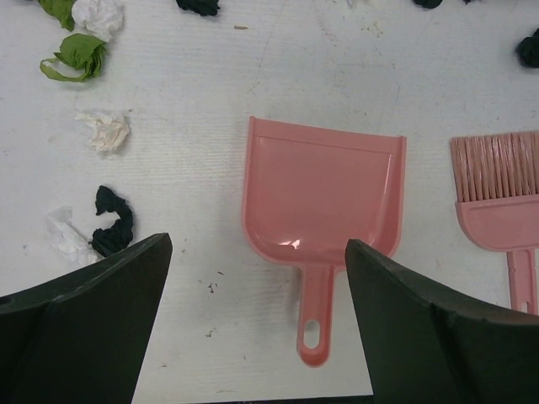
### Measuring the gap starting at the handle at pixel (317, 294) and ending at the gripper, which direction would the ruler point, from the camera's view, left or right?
left

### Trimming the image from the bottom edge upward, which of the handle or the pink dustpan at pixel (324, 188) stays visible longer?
the pink dustpan

